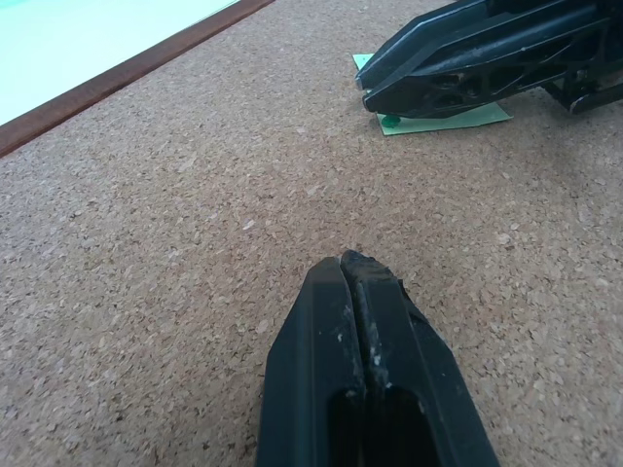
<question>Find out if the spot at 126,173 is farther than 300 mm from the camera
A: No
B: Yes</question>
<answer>A</answer>
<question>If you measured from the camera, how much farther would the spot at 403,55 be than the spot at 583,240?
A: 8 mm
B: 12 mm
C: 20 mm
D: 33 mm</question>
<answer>D</answer>
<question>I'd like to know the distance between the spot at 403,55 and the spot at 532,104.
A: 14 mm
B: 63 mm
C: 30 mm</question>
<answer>B</answer>
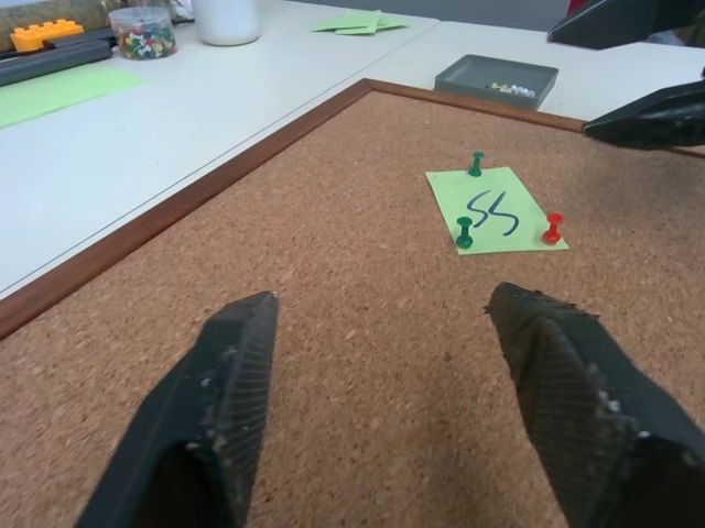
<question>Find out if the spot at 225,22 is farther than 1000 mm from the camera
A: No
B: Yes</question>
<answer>A</answer>
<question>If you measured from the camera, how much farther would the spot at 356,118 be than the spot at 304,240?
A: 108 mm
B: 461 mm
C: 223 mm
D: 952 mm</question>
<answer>A</answer>
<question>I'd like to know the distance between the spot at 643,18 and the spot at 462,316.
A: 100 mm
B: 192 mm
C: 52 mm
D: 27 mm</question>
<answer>B</answer>
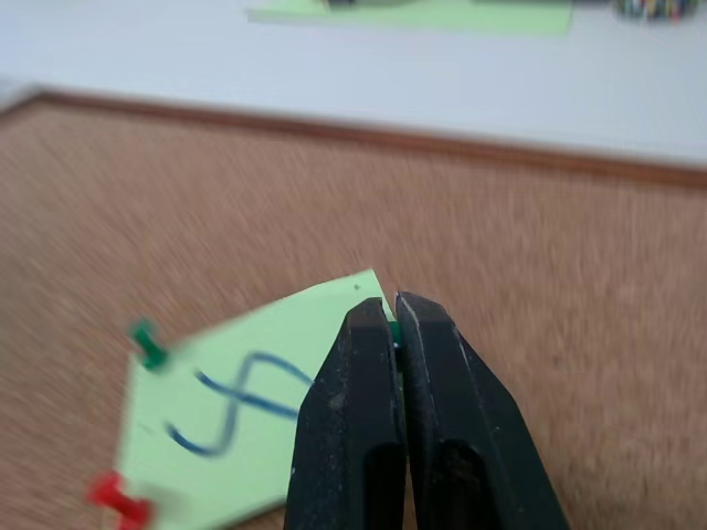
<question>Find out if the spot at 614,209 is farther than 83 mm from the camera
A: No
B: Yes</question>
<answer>B</answer>
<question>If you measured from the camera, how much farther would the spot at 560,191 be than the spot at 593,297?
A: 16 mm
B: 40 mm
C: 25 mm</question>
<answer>B</answer>
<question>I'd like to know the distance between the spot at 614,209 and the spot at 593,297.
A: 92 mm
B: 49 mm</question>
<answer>B</answer>
